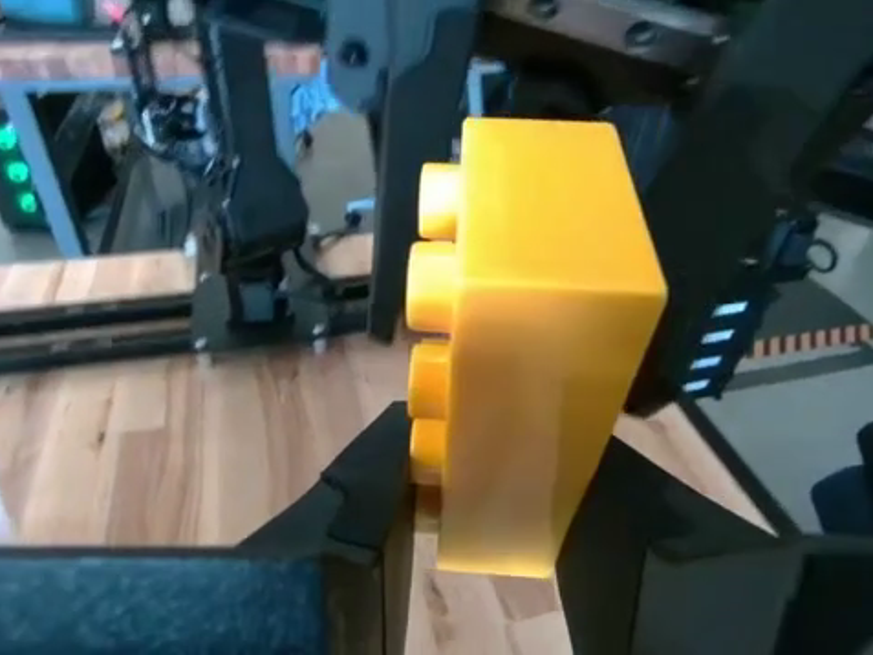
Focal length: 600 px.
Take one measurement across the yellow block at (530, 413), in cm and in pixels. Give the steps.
Actual span ≈ 6.8 cm
Edges: (523, 575), (544, 122)
Span in pixels = √((544 - 523)² + (575 - 122)²) = 453 px
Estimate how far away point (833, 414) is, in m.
1.813
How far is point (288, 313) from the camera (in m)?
0.571
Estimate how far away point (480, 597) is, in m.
0.394
